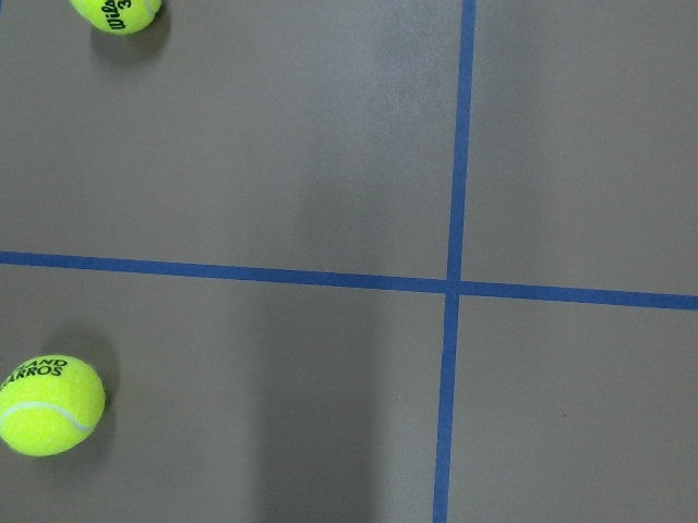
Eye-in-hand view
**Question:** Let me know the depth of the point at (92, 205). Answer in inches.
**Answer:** about 15.9 in

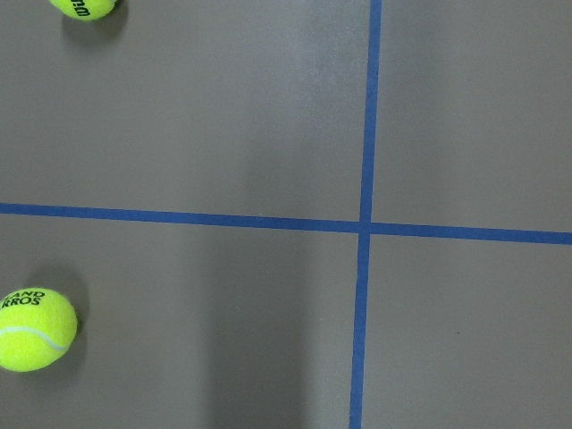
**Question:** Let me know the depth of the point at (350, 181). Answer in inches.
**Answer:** about 14.5 in

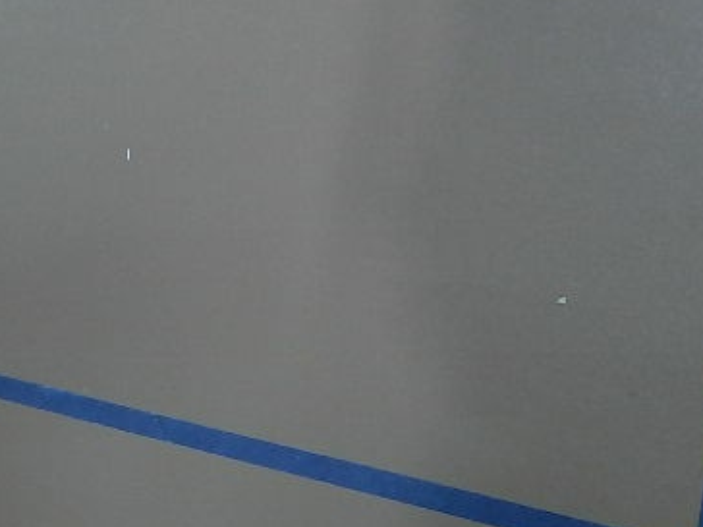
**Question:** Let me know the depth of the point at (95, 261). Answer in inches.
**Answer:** about 15.4 in

